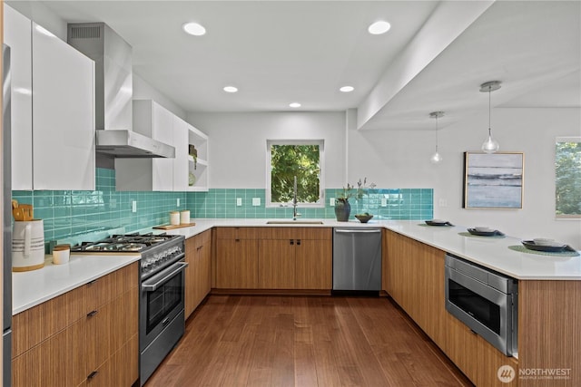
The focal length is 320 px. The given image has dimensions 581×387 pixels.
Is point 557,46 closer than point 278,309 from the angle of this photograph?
Yes

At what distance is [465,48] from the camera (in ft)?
6.30

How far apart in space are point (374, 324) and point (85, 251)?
2.50 metres

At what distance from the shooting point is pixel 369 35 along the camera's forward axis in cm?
238

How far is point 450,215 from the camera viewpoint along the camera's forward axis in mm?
4430

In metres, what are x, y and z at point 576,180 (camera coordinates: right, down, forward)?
(3.90, -0.17, 4.41)

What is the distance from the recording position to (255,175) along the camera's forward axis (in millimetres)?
4656

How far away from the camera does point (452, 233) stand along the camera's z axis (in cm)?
296

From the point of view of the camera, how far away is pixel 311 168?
4.74 m

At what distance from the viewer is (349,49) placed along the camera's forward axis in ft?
8.55

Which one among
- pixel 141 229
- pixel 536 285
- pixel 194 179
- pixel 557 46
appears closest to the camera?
pixel 536 285

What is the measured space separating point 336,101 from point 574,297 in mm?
3147

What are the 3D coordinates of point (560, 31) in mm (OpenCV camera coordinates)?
(1424, -857, 1711)

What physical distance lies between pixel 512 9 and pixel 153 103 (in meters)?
2.56

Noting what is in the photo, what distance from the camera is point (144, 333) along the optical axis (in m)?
2.10

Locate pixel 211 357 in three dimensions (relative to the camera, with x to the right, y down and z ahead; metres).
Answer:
(-0.59, 1.24, 2.45)

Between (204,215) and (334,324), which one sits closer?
(334,324)

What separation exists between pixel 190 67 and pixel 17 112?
1.77 m

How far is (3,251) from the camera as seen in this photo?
0.86m

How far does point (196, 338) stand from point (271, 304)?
106 cm

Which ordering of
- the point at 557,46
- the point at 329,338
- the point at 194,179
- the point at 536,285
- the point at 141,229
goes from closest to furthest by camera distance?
1. the point at 536,285
2. the point at 557,46
3. the point at 329,338
4. the point at 141,229
5. the point at 194,179

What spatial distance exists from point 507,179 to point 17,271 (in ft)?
16.8

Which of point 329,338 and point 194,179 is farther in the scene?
point 194,179
